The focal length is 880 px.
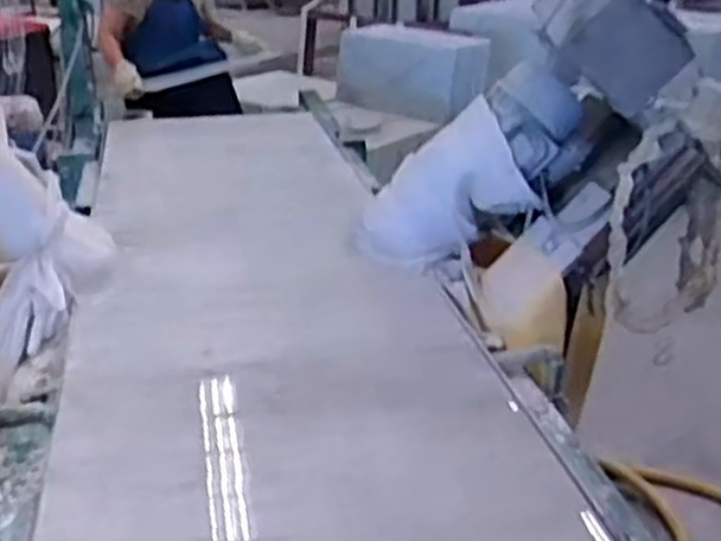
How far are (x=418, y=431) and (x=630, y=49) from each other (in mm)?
686

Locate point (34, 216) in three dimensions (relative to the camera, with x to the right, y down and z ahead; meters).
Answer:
(-0.538, -0.089, 1.448)

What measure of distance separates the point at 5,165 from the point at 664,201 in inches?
43.98

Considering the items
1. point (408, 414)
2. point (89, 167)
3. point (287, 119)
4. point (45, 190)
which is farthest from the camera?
point (287, 119)

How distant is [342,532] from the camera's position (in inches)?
37.42

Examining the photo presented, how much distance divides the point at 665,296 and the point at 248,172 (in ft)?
3.338

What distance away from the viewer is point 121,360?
1297 millimetres

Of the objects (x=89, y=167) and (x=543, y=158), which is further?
(x=89, y=167)

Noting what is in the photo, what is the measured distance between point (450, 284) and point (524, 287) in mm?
133

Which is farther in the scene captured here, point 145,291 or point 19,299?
point 145,291

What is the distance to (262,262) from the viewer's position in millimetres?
1703

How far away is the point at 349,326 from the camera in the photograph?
1.451m

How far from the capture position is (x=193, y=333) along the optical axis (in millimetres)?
1404

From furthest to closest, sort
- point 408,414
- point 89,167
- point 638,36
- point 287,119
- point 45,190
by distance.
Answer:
point 287,119 > point 89,167 > point 45,190 > point 638,36 > point 408,414

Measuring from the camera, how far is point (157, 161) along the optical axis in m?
2.224

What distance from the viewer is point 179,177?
2.159 meters

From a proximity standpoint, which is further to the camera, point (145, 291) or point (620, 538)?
point (145, 291)

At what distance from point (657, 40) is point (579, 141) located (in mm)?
302

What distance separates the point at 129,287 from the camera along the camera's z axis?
1.562m

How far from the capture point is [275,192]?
2074mm

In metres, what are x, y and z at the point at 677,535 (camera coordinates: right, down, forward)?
(0.851, 0.712, 2.385)

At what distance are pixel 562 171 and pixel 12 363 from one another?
40.04 inches

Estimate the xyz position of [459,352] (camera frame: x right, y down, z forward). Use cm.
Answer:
(15.1, 12.6, 135.5)
